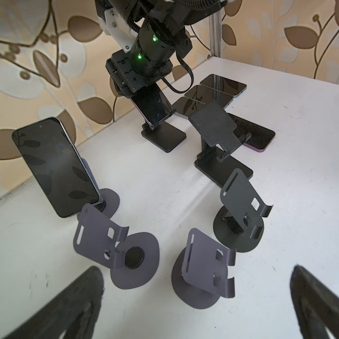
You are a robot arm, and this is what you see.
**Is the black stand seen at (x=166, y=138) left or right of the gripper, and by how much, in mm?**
left 74 mm

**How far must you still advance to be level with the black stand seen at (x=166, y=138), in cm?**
approx. 40.8 cm

